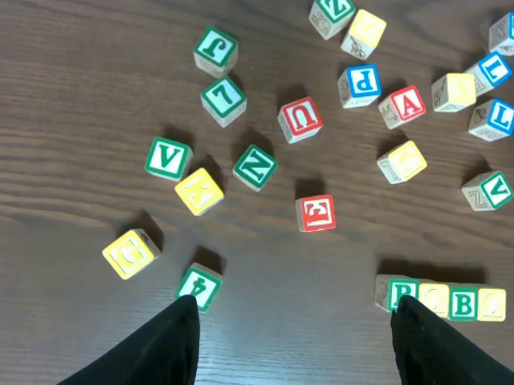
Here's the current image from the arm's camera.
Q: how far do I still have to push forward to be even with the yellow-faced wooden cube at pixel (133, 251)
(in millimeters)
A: I'd say 161 millimeters.
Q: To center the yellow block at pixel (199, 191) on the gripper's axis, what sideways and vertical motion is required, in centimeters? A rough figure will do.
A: The sideways and vertical offset from the gripper's axis to the yellow block at pixel (199, 191) is 8 centimeters to the left and 6 centimeters down.
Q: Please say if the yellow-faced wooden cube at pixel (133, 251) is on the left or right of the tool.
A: Looks like left.
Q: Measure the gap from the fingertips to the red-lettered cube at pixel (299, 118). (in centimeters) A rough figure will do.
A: My estimate: 24 centimeters.
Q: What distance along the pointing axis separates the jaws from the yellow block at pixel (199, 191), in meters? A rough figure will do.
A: Estimated 0.19 meters.
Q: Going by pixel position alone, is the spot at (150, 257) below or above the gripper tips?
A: The spot at (150, 257) appears above the gripper tips in the image.
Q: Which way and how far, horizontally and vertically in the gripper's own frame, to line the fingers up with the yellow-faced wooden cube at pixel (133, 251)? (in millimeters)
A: To center the yellow-faced wooden cube at pixel (133, 251) on the tool axis, the gripper moves 130 millimeters to the left and 95 millimeters down.
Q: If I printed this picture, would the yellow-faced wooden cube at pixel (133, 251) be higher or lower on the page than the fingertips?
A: The yellow-faced wooden cube at pixel (133, 251) is higher in the picture.
